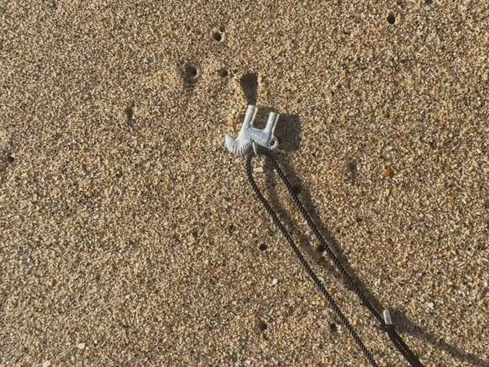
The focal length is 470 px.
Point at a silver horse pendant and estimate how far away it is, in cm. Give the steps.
Position in the image: (253, 133)
Opposite edges: (227, 149), (278, 118)
Size in the image = sqrt((278 - 227)**2 + (149 - 118)**2) = 60 px
Real size ~ 2.5 cm
Distance from the camera = focal length * real size / size in the image = 470 * 2.5 / 60 = 19.6 cm
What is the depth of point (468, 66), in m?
0.19
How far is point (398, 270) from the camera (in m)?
0.19
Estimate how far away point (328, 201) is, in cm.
19.4
